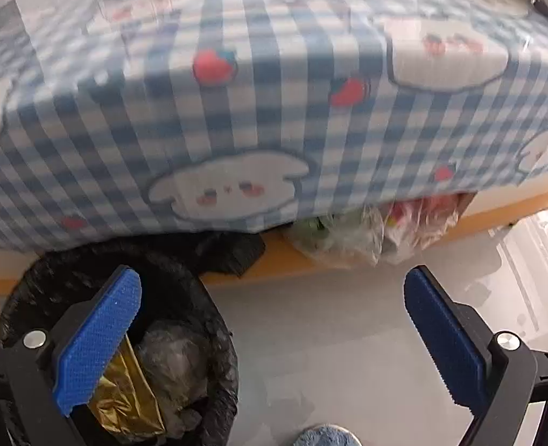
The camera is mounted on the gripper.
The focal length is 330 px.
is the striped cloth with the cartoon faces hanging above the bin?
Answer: The cloth with the cartoon faces is checked, not striped.
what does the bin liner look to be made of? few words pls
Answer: thin plastic
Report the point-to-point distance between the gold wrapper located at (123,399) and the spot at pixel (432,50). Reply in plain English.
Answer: The actual distance between the gold wrapper located at (123,399) and the spot at pixel (432,50) is close to 0.478 m.
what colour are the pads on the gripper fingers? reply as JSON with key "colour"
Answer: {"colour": "blue"}
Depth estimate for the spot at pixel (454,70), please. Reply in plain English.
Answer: From the viewpoint of this photo, the spot at pixel (454,70) is 0.175 m away.
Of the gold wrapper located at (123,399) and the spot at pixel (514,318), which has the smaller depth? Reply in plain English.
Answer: Weighing the gold wrapper located at (123,399) against the spot at pixel (514,318) for camera distance, the nearer is the gold wrapper located at (123,399).
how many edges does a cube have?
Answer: A cube has 12 edges.
